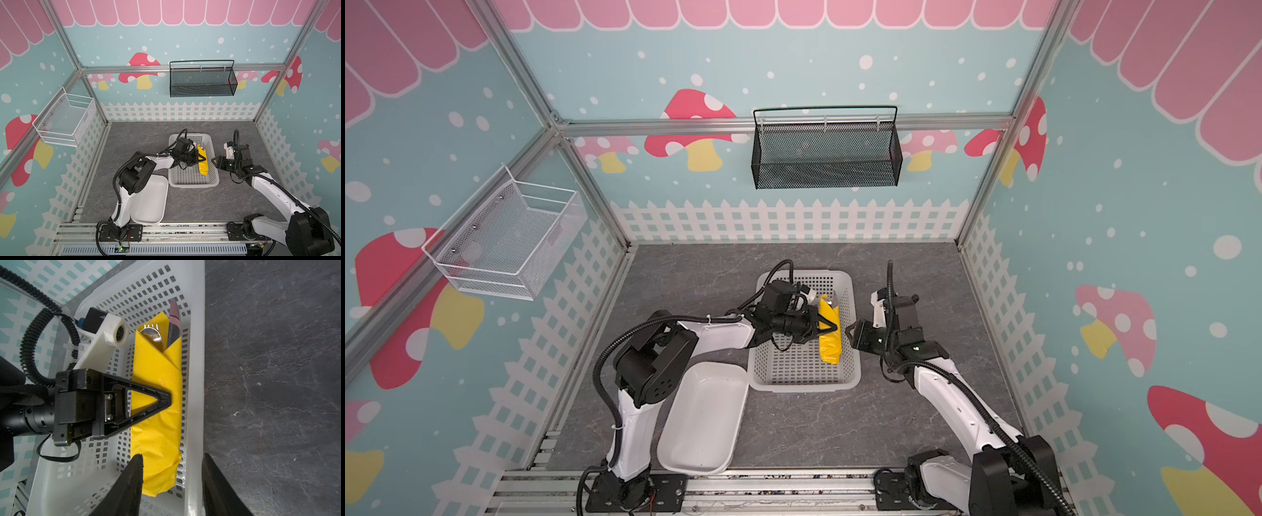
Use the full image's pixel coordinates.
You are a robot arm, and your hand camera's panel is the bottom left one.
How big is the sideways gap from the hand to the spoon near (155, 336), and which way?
0.019 m left.
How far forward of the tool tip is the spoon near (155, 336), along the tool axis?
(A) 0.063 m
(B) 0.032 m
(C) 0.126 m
C
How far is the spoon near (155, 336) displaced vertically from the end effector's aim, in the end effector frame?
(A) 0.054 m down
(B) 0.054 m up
B
